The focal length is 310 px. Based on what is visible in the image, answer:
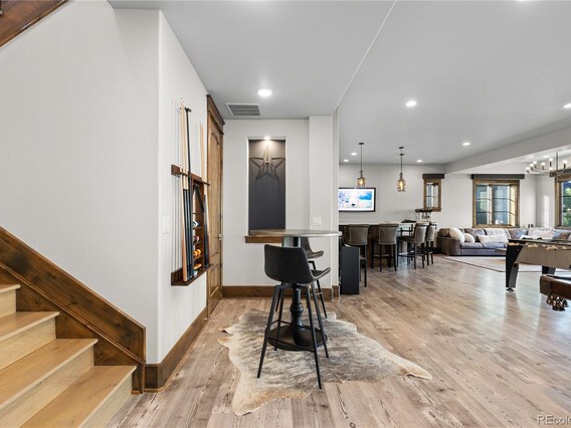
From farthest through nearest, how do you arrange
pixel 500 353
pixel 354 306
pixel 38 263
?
pixel 354 306 → pixel 500 353 → pixel 38 263

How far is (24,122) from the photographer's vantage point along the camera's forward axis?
6.93ft

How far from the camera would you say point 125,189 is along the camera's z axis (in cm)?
213

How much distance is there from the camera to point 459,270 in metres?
6.88

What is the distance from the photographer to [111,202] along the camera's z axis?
2129 millimetres

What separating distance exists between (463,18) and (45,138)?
3.37 metres

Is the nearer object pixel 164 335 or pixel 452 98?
pixel 164 335

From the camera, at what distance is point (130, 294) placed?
83.8 inches

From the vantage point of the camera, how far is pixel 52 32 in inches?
84.2

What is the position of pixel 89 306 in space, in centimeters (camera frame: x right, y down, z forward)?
(-133, 63, 209)

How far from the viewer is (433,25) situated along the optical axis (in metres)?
2.70

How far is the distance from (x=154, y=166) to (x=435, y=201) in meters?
10.1

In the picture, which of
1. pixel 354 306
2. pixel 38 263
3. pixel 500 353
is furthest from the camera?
pixel 354 306

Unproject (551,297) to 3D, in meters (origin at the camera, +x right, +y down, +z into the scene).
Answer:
(1.75, 0.55, 2.06)

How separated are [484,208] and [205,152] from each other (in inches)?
405

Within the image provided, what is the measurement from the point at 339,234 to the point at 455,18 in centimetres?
208

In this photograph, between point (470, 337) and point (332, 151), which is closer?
point (470, 337)

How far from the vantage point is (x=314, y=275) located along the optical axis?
2418mm

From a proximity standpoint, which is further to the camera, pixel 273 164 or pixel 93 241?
pixel 273 164

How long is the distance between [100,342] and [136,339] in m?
0.24

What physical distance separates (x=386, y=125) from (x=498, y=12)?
3.41 metres

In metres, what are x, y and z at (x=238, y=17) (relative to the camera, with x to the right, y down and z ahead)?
(-0.34, -1.42, 2.23)

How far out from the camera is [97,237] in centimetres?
213
